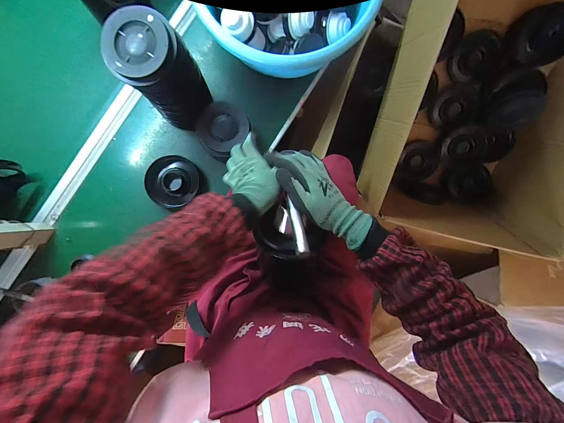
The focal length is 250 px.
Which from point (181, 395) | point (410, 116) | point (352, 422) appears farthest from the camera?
point (410, 116)

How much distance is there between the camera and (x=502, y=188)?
0.733m

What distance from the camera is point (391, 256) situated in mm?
326

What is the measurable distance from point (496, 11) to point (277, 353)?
0.849m

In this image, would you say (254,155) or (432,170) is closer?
(254,155)

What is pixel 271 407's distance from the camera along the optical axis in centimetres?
18.8

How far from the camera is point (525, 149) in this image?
676 millimetres

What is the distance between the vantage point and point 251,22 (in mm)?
520

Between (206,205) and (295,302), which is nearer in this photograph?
(206,205)

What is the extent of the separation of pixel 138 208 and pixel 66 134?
0.251 meters

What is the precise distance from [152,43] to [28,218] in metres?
0.513

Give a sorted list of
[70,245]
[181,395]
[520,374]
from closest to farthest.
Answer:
[181,395] → [520,374] → [70,245]

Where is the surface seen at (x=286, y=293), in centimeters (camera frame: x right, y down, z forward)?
(1.0, 16.0, 47.9)

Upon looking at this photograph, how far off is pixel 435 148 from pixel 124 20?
793mm

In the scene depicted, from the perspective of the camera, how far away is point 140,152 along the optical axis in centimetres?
58.9

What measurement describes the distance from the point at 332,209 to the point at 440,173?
569 mm

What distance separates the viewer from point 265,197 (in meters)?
0.358

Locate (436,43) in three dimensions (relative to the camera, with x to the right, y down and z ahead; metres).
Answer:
(0.249, -0.270, 0.394)

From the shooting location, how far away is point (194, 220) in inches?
11.66

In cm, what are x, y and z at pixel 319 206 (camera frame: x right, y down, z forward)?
(5.4, -0.7, 35.8)

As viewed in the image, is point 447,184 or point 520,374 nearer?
point 520,374

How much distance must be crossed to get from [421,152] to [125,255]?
0.804 meters

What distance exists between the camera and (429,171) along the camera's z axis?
75.7 cm
